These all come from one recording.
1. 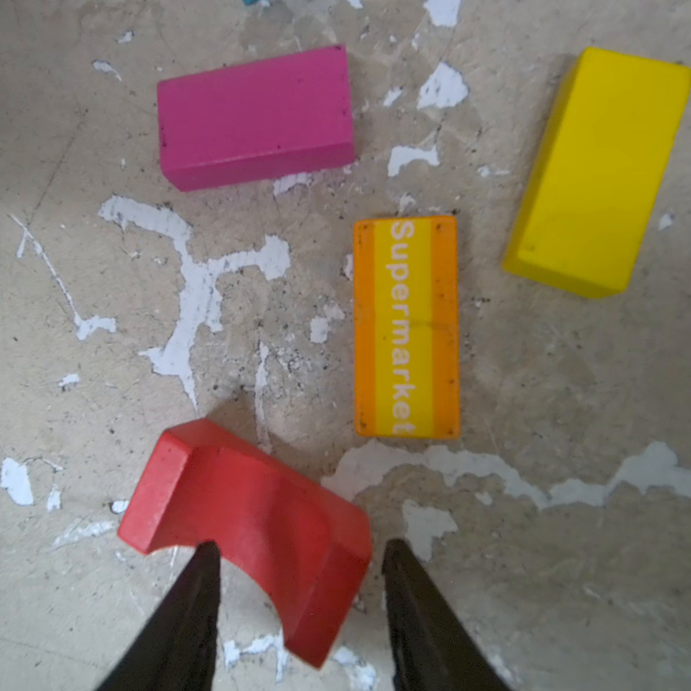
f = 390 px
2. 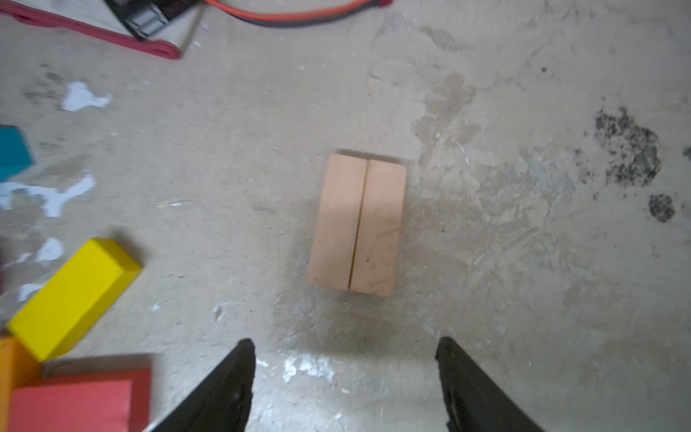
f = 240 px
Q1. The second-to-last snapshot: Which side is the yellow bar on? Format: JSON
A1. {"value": "right"}

